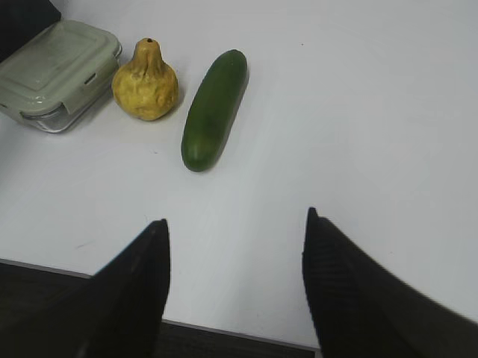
How far away from the viewer does the sage-lidded lunch box seen at (54, 77) sit, in cm? Number only. -> 39.4
Where along the depth axis is the cucumber seen at (216, 101), counting from the camera, in cm? Number only. -> 40.6
What does the cucumber seen at (216, 101) measure across, in cm? Number only. -> 5.2
